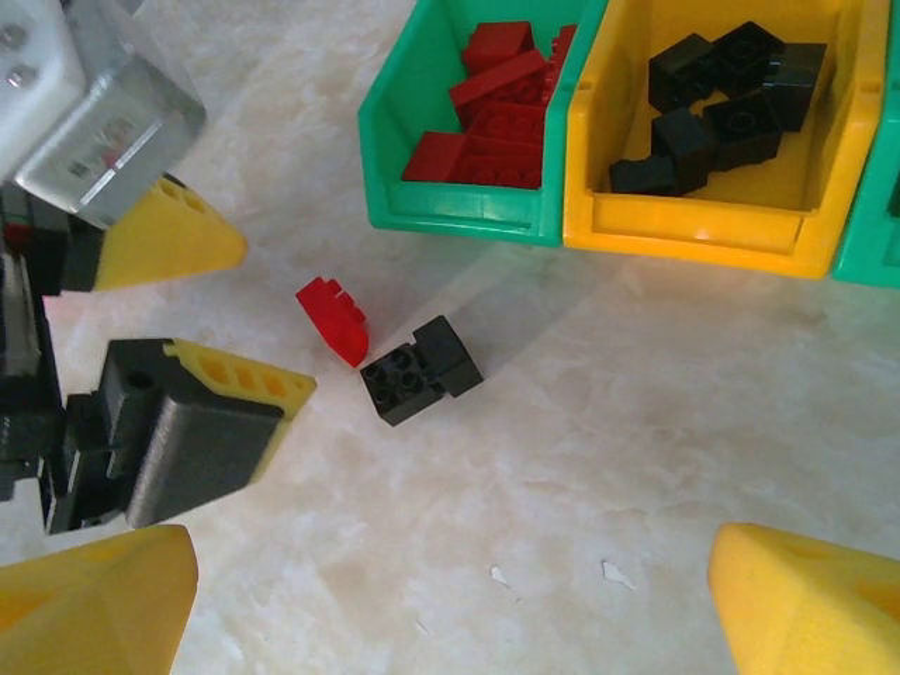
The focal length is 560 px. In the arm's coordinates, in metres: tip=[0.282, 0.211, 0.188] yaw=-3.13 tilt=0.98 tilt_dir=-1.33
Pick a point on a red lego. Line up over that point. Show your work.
Red lego: pixel (339, 319)
Going straight down, the gripper lands at: (579, 605)
Error right in the image ≈ -0.113 m
Error up in the image ≈ 0.146 m
Image right, in the arm's axes = (cos(yaw), sin(yaw)) = (cos(-3.13), sin(-3.13)) = (-1.000, -0.012)
Image up, in the arm's axes = (-sin(yaw), cos(yaw)) = (0.012, -1.000)
Move = error right · image right + error up · image up = -0.113 · (-1.000, -0.012) + 0.146 · (0.012, -1.000) = (0.115, -0.145) m
New position = tip + move = (0.282, 0.211) + (0.115, -0.145) = (0.397, 0.066) m
Length of the move = √(0.115² + (-0.145)²) = 0.185 m
Lined up before moving (within 0.02 m)? 0.185 ≥ 0.02, so no
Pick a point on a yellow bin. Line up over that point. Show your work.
Yellow bin: pixel (774, 217)
Going straight down, the gripper lands at: (579, 605)
Error right in the image ≈ 0.107 m
Error up in the image ≈ 0.150 m
Image right, in the arm's axes = (cos(yaw), sin(yaw)) = (cos(-3.13), sin(-3.13)) = (-1.000, -0.012)
Image up, in the arm's axes = (-sin(yaw), cos(yaw)) = (0.012, -1.000)
Move = error right · image right + error up · image up = 0.107 · (-1.000, -0.012) + 0.150 · (0.012, -1.000) = (-0.105, -0.151) m
New position = tip + move = (0.282, 0.211) + (-0.105, -0.151) = (0.177, 0.060) m
Length of the move = √((-0.105)² + (-0.151)²) = 0.184 m
Lined up before moving (within 0.02 m)? 0.184 ≥ 0.02, so no
